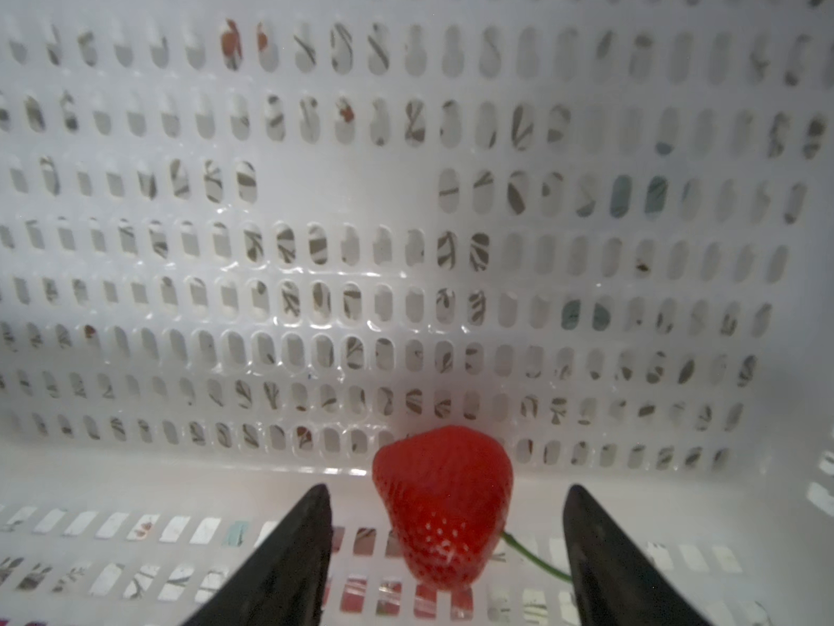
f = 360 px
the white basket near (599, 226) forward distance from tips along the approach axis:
3.8 cm
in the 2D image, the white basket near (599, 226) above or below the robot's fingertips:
Above
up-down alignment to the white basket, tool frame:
Up: 6.1 cm
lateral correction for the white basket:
Right: 4.1 cm
